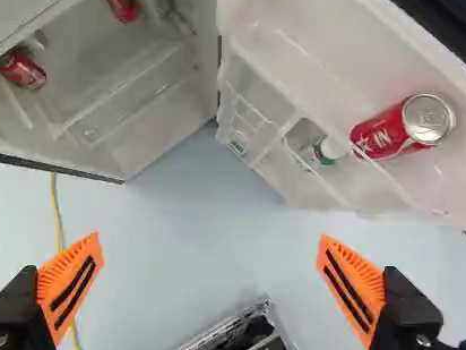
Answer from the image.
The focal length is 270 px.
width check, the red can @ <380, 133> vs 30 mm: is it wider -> Yes
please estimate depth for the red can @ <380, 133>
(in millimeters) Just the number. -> 293
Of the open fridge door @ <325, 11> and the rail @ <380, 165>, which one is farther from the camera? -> rail
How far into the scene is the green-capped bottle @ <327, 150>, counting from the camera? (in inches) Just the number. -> 16.8
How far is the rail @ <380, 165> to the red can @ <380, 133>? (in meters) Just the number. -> 0.059
